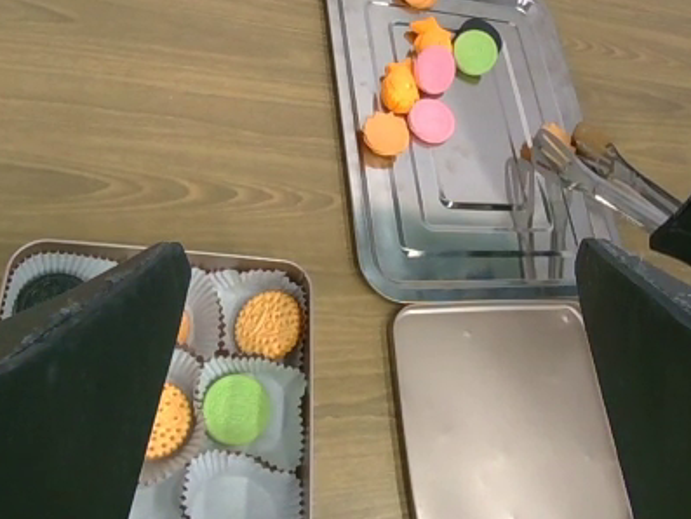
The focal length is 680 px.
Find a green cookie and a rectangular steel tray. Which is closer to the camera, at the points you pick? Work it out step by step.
Green cookie: at (235, 401), depth ≈ 41.6 cm
Rectangular steel tray: at (437, 232), depth ≈ 55.8 cm
Comparison: 41.6 < 55.8
Closer to the camera: green cookie
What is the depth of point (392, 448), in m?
0.46
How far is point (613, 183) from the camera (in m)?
0.55
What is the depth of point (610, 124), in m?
0.70
